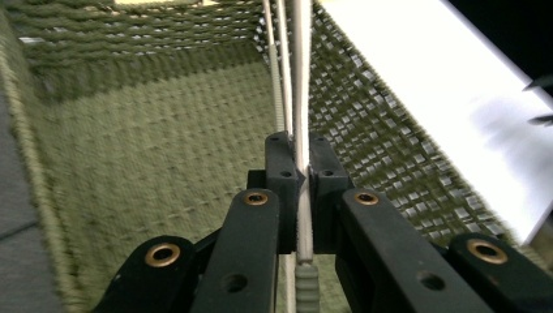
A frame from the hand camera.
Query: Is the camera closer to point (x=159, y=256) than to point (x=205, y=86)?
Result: yep
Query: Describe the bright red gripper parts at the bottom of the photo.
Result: They aren't red; they're black, with brass-coloured rings.
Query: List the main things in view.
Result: A woven basket, black gripper parts, pale cords and a white surface
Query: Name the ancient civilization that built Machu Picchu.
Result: The Inca
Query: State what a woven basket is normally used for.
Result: It is normally used for holding, storing or carrying things.
